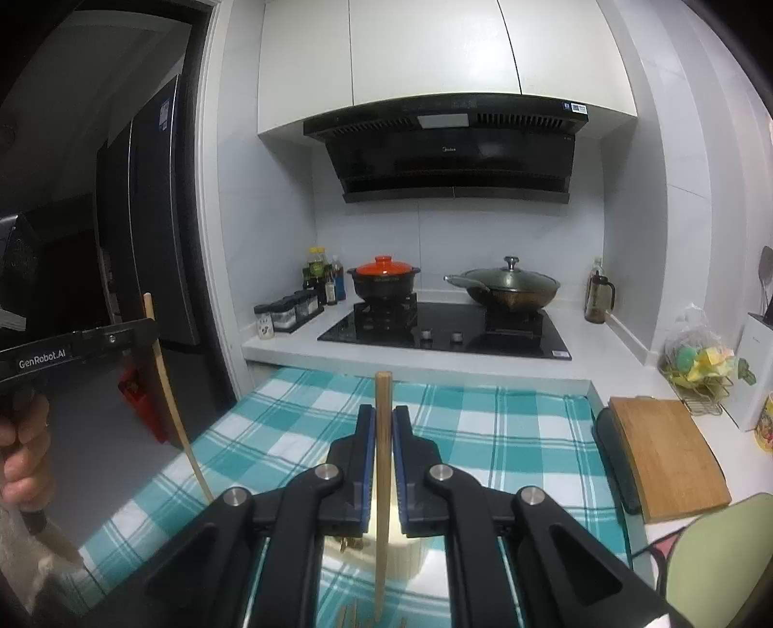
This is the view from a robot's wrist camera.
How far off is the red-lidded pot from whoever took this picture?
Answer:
928 mm.
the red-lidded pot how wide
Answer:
200 mm.
